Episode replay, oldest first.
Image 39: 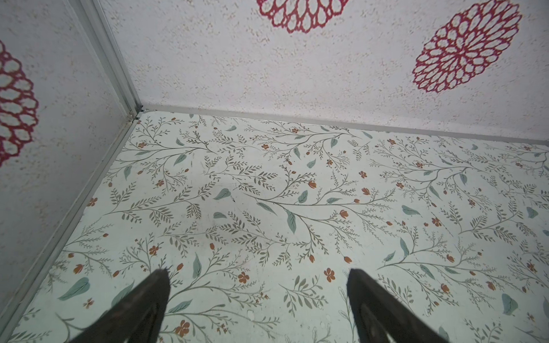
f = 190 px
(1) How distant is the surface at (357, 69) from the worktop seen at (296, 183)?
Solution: 29.1 cm
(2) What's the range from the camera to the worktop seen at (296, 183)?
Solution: 37.6 cm
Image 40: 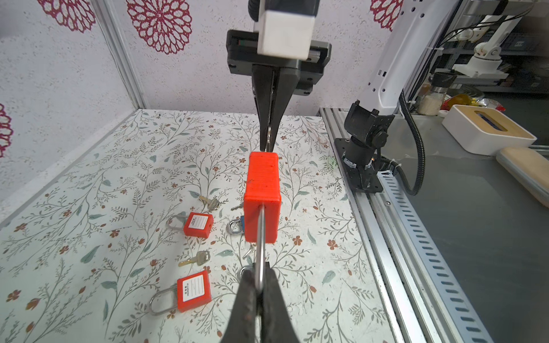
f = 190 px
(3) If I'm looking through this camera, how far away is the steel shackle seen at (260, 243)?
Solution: 9.2 cm
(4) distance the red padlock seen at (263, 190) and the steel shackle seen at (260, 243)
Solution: 2.7 cm
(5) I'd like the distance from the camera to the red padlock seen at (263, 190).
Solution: 10.7 cm
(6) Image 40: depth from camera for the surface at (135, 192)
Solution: 44.5 cm
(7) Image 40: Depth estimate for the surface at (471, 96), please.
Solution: 68.1 cm
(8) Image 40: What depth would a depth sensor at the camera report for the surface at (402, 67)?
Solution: 34.8 cm
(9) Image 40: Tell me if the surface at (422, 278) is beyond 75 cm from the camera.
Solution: no
